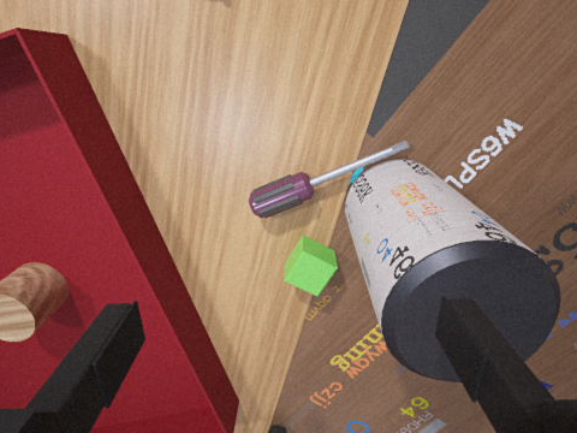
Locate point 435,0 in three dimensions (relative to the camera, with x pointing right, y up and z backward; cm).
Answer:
(8.1, 11.9, -19.0)

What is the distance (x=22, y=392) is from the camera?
12.49 inches

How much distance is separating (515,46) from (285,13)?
0.13m

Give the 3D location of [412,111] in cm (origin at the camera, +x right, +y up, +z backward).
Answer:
(7.7, 6.5, -21.4)

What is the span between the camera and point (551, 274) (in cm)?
12.0

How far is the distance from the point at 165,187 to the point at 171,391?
0.19 meters

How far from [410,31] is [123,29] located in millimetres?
165

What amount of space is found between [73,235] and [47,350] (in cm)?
12.1

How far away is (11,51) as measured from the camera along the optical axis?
194 millimetres

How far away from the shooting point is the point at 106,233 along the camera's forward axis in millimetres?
250

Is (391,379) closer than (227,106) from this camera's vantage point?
No

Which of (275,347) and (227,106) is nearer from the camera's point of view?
(227,106)

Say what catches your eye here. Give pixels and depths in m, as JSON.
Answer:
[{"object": "block", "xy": [310, 266], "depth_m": 0.229}, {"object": "screwdriver", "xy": [303, 187], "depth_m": 0.215}, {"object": "can", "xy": [442, 257], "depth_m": 0.119}, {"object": "tray", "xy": [49, 212], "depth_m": 0.244}, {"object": "cylinder", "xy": [21, 302], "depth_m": 0.229}]

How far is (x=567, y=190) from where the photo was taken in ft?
0.76

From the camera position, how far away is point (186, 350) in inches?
9.77

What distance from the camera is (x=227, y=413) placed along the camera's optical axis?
0.29 metres

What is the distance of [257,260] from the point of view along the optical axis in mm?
259
